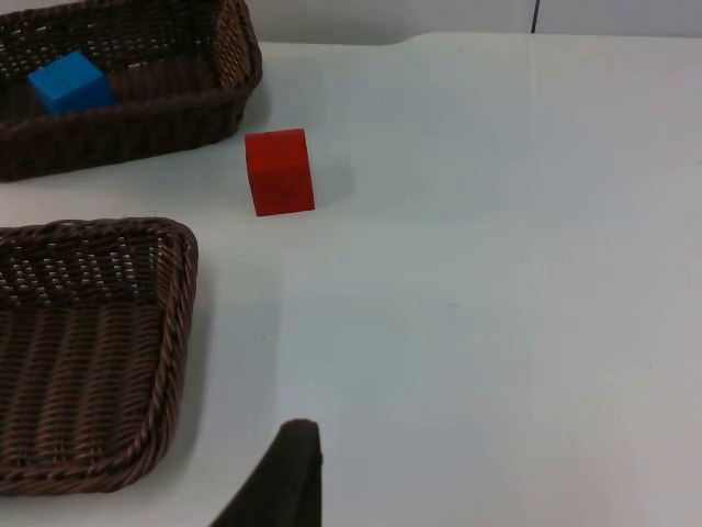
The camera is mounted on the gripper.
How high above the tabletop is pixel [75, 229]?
Its height is 6.3 cm.

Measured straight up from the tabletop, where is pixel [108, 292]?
It's 1.8 cm up.

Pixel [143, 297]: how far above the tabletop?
Its height is 1.6 cm.

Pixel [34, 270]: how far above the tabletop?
It's 3.7 cm up.

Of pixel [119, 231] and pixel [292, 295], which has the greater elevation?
Pixel [119, 231] is higher.

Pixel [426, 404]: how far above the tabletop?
It's 0.0 cm up.

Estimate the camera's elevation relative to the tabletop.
It's 38.7 cm up.

